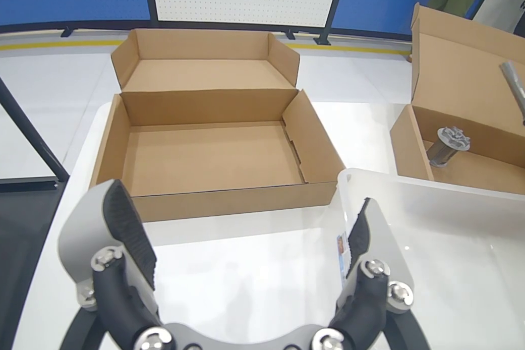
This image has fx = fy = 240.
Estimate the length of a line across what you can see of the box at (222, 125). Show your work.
True span ~ 33.9 cm
Edges: (106, 125), (322, 125)
Apparent span = 322 - 106 = 216 px
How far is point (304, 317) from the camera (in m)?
0.281
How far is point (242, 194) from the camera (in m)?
0.322
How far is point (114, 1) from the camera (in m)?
1.674
